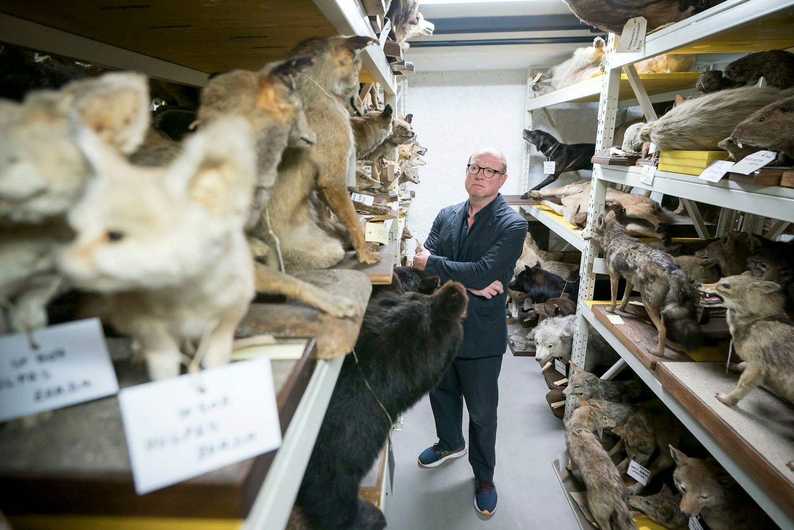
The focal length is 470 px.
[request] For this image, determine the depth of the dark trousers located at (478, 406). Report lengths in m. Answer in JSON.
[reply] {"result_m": 2.224}
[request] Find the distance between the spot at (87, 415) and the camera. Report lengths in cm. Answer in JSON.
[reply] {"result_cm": 75.5}
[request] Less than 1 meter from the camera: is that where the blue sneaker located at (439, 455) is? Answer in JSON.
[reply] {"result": false}
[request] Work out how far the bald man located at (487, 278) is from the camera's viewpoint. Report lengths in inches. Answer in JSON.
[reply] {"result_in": 82.6}
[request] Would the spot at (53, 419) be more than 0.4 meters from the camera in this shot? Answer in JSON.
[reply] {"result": true}
